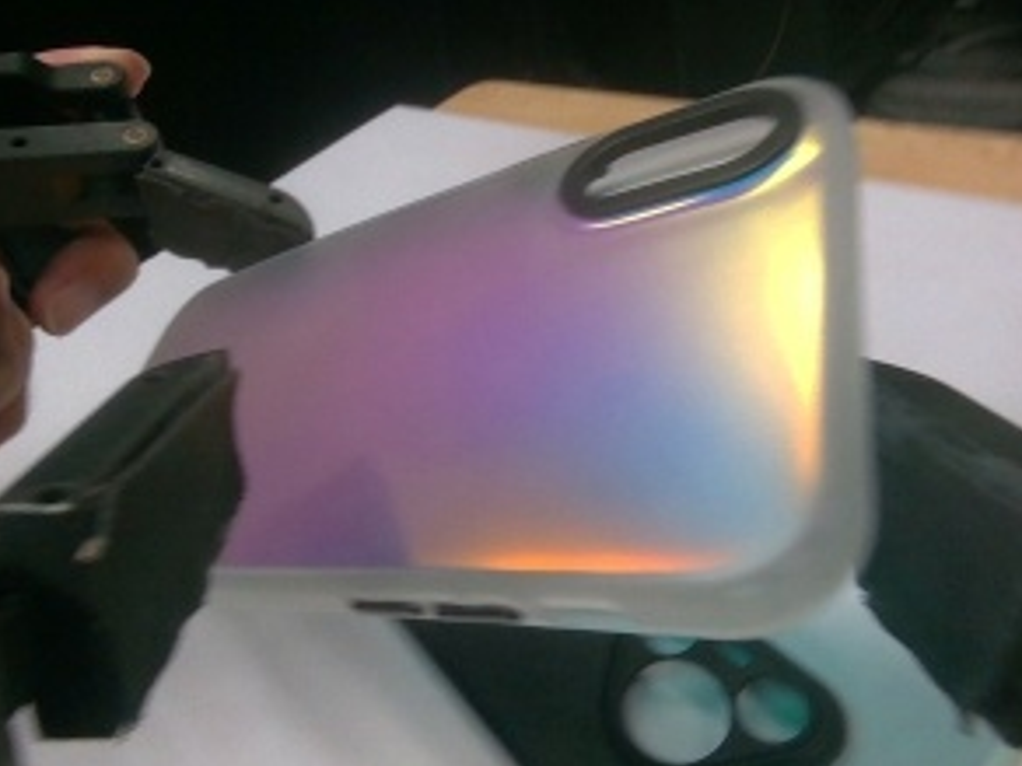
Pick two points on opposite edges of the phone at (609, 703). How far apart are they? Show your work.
Real span: about 10.6 cm
Opposite edges: (463, 695), (843, 718)
Apparent span = sqrt((843 - 463)^2 + (718 - 695)^2) = 381 px
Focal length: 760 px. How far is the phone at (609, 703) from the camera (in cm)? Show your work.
Distance from the camera = focal length * real span / apparent span = 760 * 10.6 / 381 = 21.1 cm
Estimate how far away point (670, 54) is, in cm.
147.1
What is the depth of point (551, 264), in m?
0.103
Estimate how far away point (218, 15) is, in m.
1.121
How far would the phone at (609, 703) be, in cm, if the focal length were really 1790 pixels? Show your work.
Distance from the camera = focal length * real span / apparent span = 1790 * 10.6 / 381 = 49.8 cm
